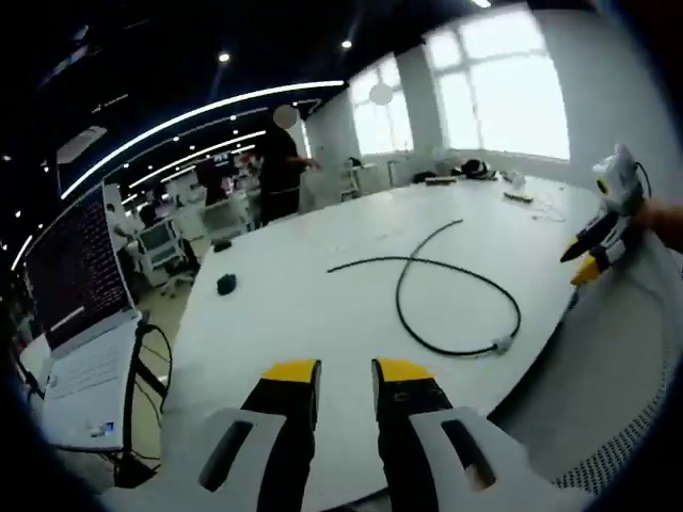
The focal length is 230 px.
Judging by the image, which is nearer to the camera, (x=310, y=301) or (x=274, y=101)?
(x=310, y=301)

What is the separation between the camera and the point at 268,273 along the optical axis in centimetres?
55.3

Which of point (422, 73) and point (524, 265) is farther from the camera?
point (422, 73)

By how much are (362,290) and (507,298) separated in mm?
330

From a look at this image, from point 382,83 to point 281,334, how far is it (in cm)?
431.7

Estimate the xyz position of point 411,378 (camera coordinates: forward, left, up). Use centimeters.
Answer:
(8.5, -2.9, -5.2)

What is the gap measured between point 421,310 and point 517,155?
2.398 meters

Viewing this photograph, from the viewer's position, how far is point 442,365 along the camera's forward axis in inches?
11.11

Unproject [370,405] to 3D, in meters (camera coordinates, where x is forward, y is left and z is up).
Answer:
(0.238, -0.032, -0.185)

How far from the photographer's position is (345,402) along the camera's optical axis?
0.803ft

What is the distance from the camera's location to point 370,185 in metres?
3.369

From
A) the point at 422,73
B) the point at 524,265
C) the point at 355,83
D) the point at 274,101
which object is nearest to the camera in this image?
the point at 524,265

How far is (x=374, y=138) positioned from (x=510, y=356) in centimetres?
424.3

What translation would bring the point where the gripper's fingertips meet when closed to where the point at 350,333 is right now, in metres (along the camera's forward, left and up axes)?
(0.246, -0.005, -0.067)

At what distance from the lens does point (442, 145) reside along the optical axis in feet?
8.490

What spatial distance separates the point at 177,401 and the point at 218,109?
5289 mm

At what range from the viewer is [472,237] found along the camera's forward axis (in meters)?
0.702

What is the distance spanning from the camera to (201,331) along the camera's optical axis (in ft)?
1.174

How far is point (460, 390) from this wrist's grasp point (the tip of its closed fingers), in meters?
0.229

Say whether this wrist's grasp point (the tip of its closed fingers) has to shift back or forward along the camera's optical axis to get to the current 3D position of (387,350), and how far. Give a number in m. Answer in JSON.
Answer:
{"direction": "forward", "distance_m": 0.207}

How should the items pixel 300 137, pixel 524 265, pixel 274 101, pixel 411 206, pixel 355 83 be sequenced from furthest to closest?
pixel 300 137 > pixel 274 101 > pixel 355 83 > pixel 411 206 > pixel 524 265

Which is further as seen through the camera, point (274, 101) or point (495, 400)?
point (274, 101)

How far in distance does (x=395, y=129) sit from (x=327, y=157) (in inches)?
95.58

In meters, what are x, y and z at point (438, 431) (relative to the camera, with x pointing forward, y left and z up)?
(0.049, -0.028, -0.053)

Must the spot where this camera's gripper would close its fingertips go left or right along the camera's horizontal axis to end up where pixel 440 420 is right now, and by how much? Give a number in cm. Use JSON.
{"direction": "right", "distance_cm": 2.7}

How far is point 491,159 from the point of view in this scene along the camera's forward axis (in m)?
1.991

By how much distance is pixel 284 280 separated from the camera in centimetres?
52.5
